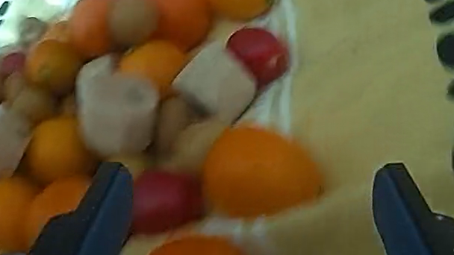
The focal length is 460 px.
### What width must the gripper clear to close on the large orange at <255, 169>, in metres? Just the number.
0.041

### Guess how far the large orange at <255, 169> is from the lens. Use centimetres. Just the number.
15.0

